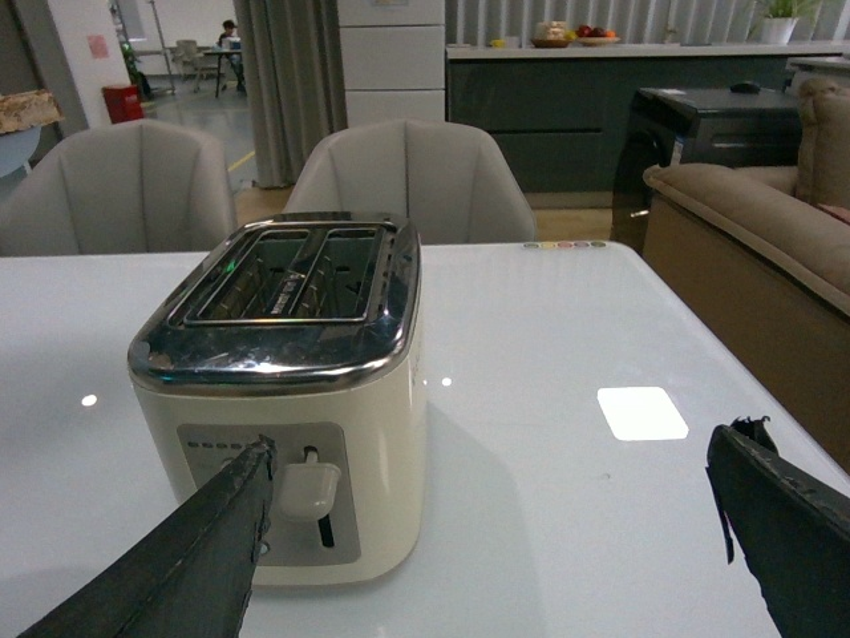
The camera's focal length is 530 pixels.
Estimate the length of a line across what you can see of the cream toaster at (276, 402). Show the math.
Real size ≈ 27.4 cm
Edge pixels: (271, 217), (282, 585)
Size in pixels = √((282 − 271)² + (585 − 217)²) = 368 px
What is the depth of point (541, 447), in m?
0.476
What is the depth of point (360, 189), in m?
1.033
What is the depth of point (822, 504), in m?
0.075
